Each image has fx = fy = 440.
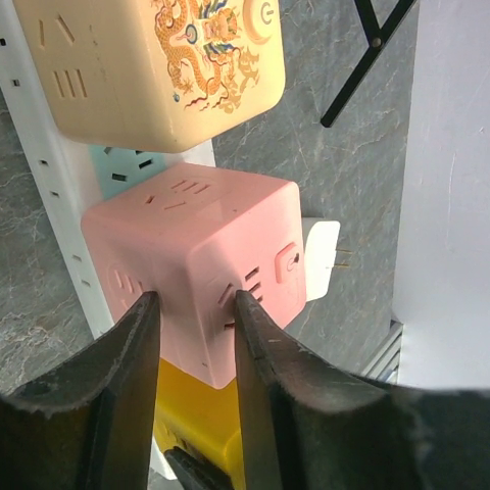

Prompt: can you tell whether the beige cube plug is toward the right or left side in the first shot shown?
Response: Left.

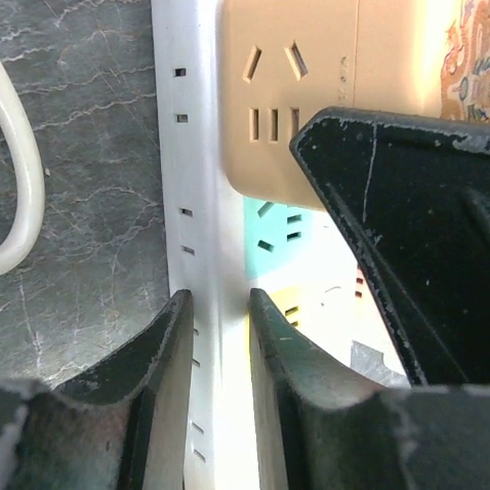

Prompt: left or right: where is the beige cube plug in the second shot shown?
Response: Right.

